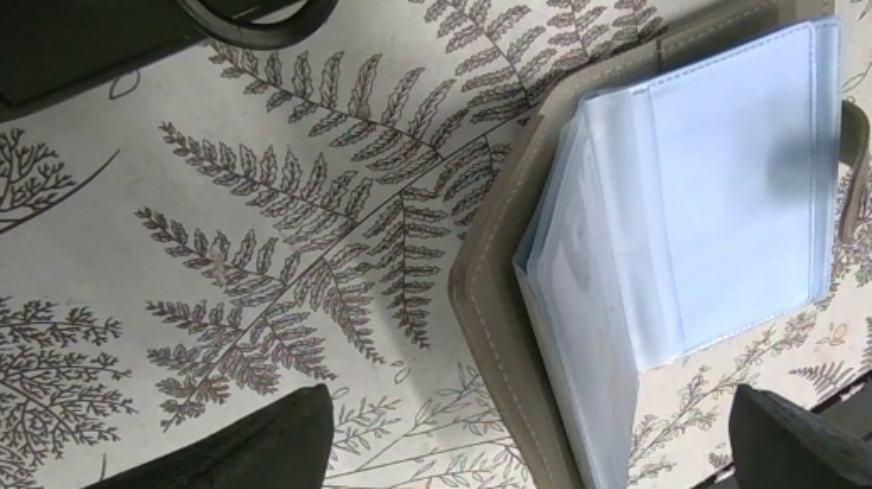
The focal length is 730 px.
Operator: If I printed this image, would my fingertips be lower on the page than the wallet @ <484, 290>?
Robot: Yes.
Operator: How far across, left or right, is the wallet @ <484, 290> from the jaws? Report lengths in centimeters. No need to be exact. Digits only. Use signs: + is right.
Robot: -1
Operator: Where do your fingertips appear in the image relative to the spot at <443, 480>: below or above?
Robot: Above.
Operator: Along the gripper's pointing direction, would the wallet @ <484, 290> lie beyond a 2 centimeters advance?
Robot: No.
